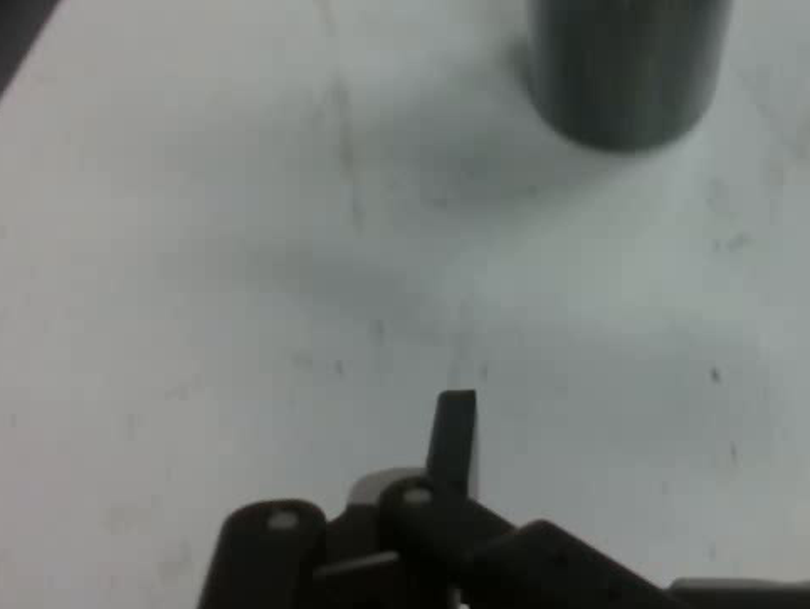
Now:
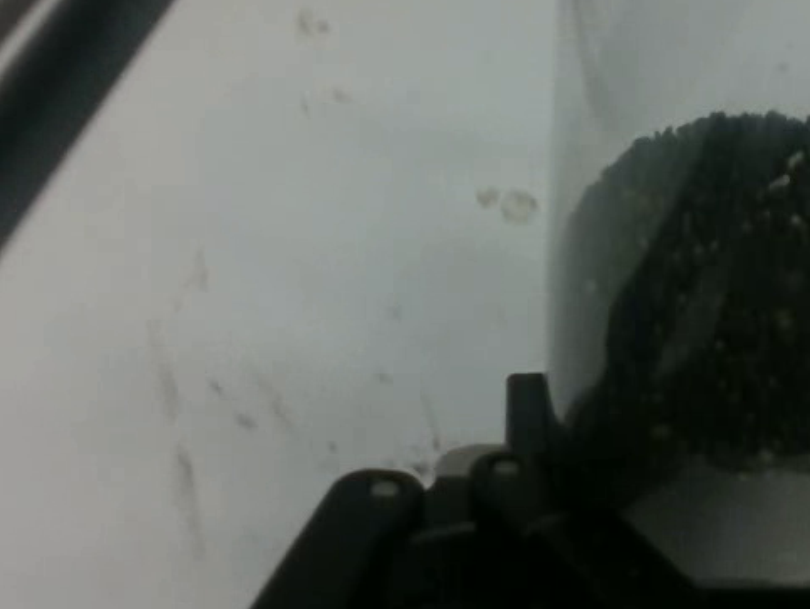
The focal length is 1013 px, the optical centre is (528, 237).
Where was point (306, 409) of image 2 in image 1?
out of view
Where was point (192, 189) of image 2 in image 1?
out of view
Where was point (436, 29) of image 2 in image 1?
out of view
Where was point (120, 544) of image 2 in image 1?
[277, 20]
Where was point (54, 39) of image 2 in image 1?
out of view
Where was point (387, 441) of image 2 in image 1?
out of view
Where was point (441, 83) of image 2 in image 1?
out of view
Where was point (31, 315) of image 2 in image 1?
out of view
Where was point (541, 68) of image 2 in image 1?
out of view
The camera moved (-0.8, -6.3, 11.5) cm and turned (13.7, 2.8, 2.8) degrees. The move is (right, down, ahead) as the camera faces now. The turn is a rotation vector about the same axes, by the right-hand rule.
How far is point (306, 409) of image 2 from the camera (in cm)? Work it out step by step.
Match in image 1: out of view, so can't triangulate
Estimated depth: about 28.5 cm
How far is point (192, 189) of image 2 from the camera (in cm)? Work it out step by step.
Match in image 1: out of view, so can't triangulate
Estimated depth: about 34.1 cm
